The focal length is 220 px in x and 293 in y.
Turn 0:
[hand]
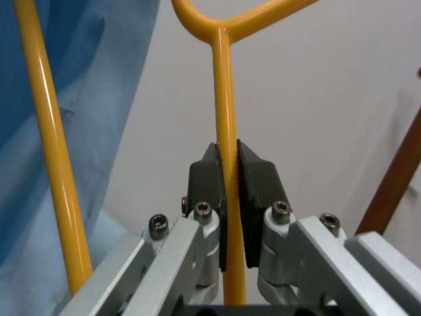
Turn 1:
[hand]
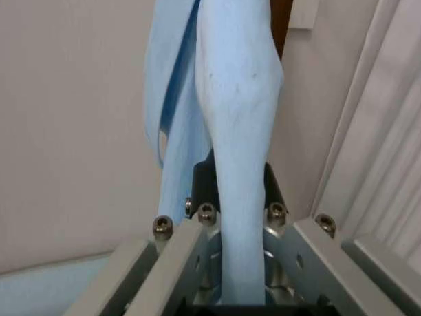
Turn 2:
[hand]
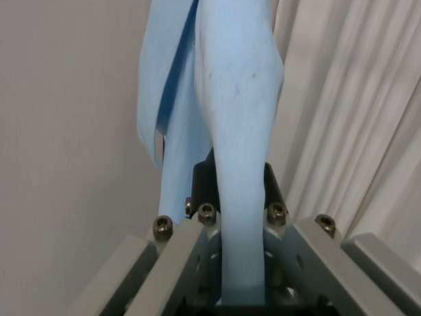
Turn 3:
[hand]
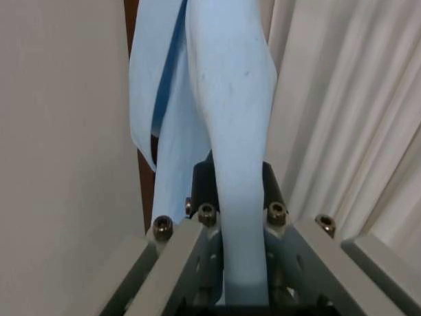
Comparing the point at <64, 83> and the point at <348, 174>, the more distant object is the point at <348, 174>.
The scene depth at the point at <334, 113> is 0.506m.
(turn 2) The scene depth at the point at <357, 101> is 0.534m.
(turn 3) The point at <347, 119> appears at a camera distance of 0.493m.
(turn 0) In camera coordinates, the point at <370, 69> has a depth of 0.613m.
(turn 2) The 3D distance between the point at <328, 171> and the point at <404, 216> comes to 0.180m.
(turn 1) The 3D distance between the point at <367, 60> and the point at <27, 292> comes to 1.148m.
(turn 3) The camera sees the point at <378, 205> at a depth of 0.505m.
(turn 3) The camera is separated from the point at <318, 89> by 0.516m.
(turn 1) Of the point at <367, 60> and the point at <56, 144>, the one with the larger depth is the point at <367, 60>.
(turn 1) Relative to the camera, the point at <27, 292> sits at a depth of 0.631m.
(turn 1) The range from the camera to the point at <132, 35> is 0.485m.
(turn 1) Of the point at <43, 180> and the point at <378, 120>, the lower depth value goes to the point at <43, 180>.
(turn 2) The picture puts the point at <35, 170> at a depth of 0.324m.
